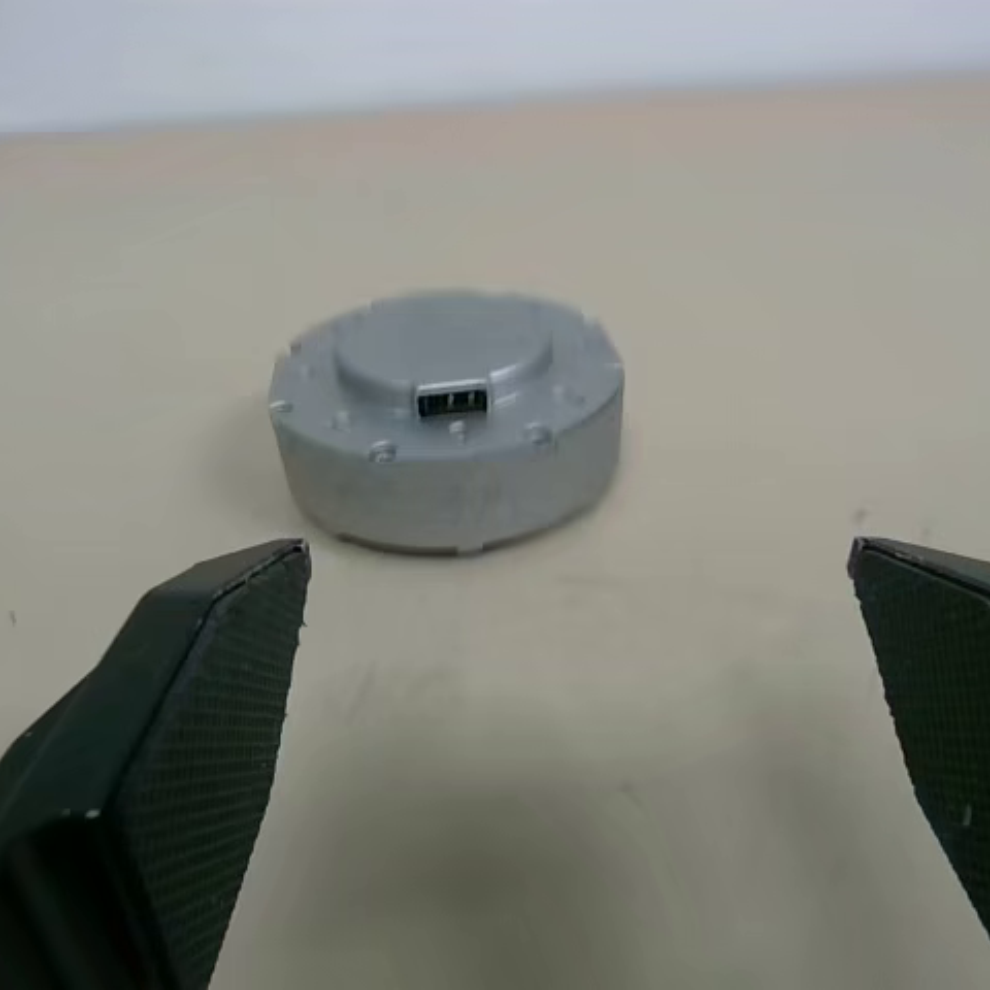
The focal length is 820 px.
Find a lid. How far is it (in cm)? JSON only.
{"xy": [442, 355], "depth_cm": 18.3}
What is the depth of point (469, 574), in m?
0.183
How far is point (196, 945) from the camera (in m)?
0.067
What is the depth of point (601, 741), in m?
0.139
